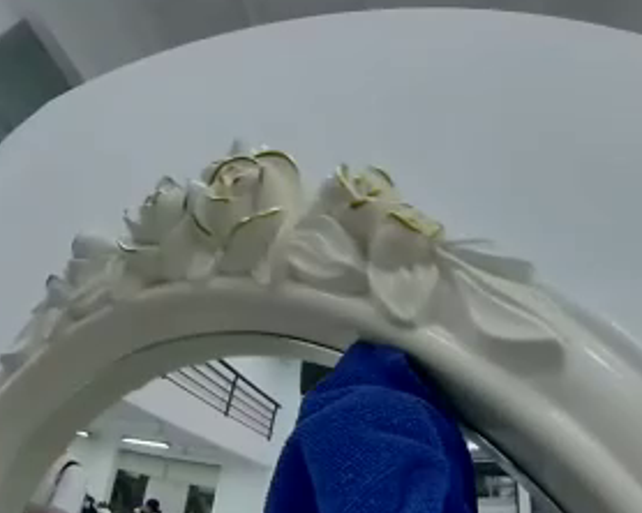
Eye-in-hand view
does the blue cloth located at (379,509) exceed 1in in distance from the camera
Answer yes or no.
Yes

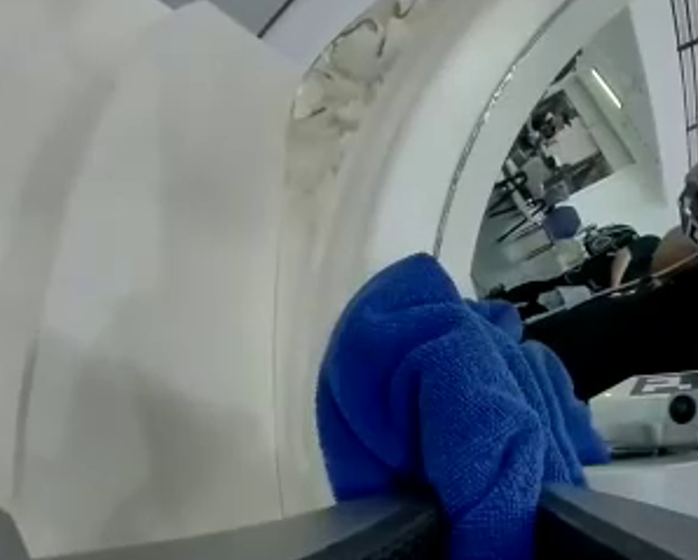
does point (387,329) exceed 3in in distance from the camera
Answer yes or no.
Yes

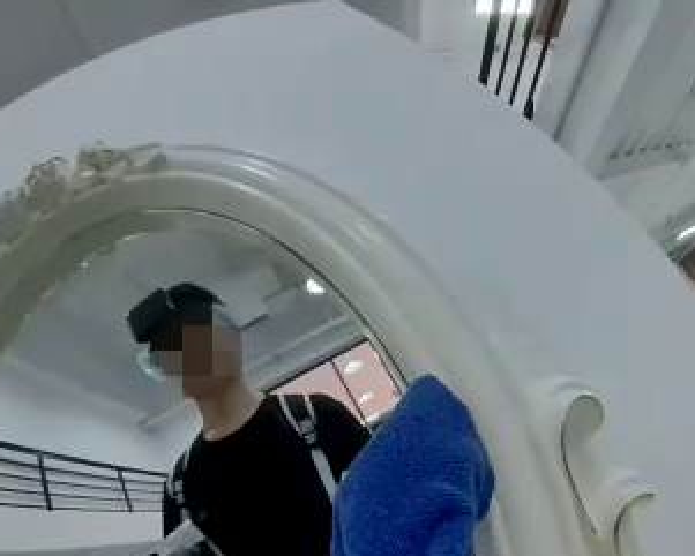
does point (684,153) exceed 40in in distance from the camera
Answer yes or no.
Yes

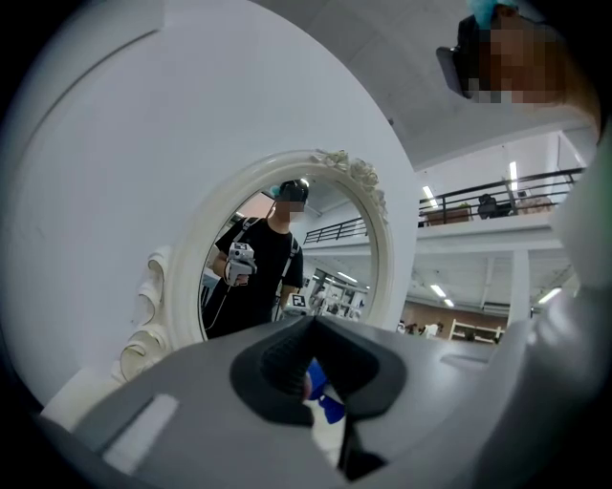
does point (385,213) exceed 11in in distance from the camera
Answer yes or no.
Yes

